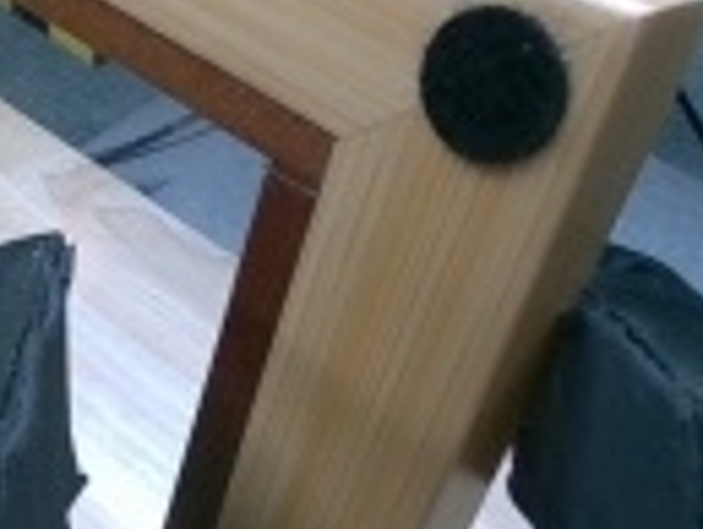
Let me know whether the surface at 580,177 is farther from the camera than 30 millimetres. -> yes
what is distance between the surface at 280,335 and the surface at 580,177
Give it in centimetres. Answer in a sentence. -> The vector from the surface at 280,335 to the surface at 580,177 has a length of 2.5 centimetres.
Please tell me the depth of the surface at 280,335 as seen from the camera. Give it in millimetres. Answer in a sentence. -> The surface at 280,335 appears at a camera distance of 88 millimetres.
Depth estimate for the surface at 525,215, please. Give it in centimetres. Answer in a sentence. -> The distance between the lens and the surface at 525,215 is 7.6 centimetres.
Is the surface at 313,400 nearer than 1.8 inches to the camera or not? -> no
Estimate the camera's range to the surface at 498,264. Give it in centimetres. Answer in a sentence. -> The estimated depth of the surface at 498,264 from the camera is 7.8 centimetres.
